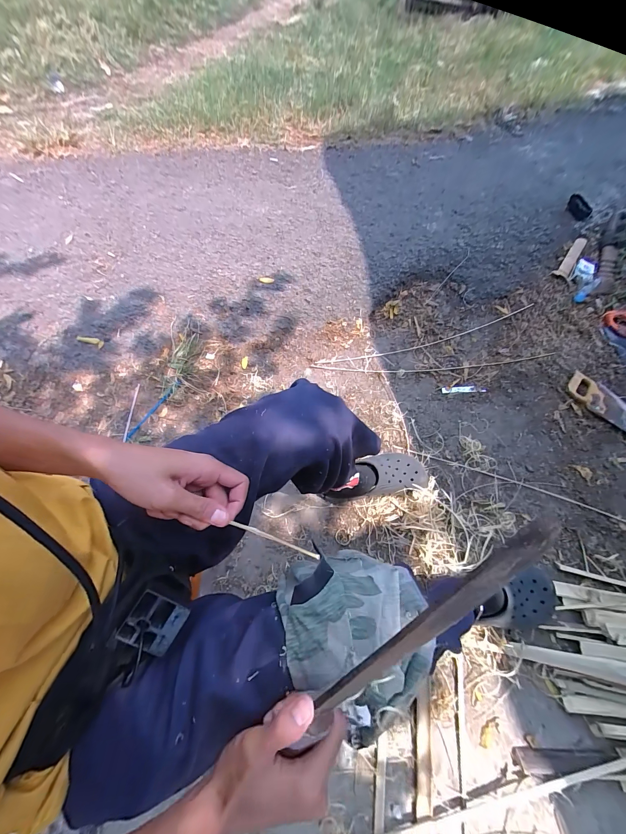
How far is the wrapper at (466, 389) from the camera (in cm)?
105.0
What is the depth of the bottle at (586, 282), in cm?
125.1
